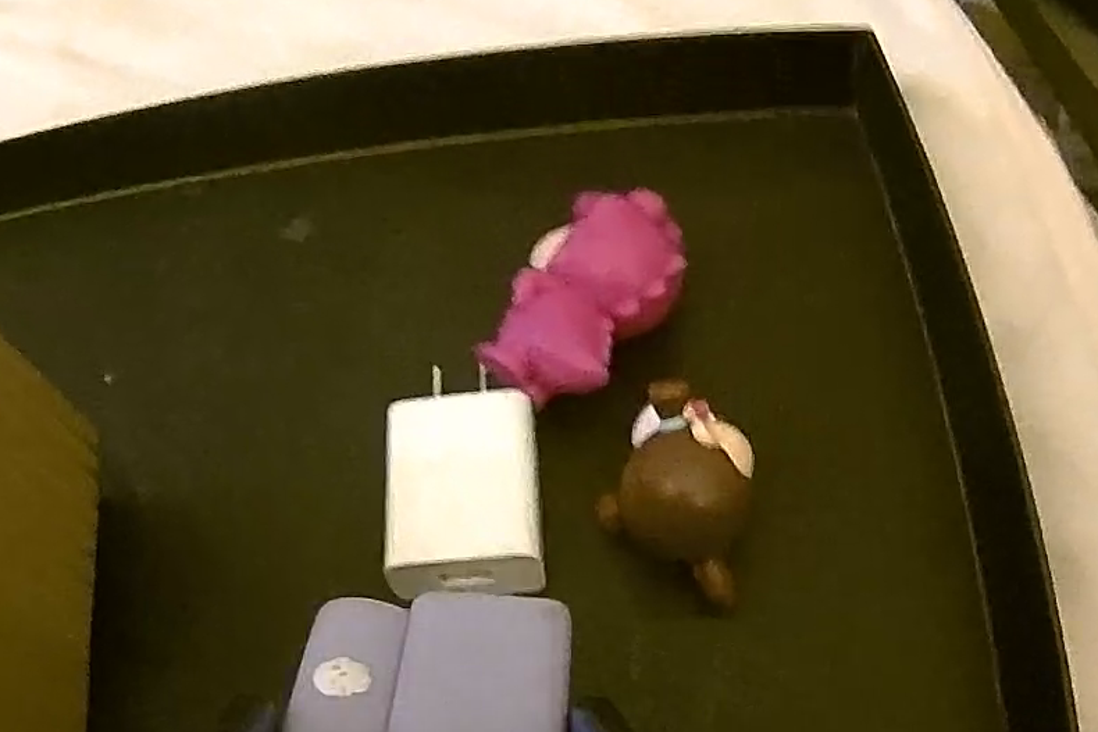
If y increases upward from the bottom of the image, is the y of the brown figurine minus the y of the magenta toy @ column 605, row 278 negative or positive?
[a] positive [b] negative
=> b
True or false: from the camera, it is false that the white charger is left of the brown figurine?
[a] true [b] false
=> b
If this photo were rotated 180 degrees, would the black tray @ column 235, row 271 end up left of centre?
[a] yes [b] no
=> b
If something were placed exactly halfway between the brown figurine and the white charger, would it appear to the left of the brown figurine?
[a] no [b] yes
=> b
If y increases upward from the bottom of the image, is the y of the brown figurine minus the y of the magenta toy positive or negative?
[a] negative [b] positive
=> a
